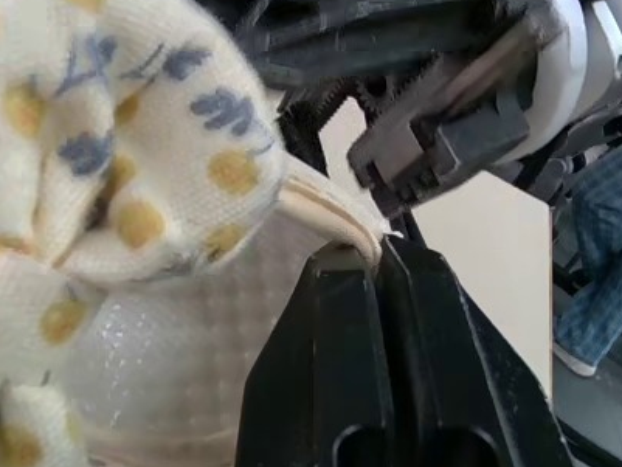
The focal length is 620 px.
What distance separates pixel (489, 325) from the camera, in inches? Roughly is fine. 3 in
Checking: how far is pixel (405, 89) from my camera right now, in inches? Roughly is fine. 5 in
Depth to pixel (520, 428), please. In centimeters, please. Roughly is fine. 6 cm
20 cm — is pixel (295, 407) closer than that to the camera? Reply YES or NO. YES
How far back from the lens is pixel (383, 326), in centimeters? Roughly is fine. 8 cm
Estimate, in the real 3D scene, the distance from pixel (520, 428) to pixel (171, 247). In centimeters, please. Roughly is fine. 4 cm
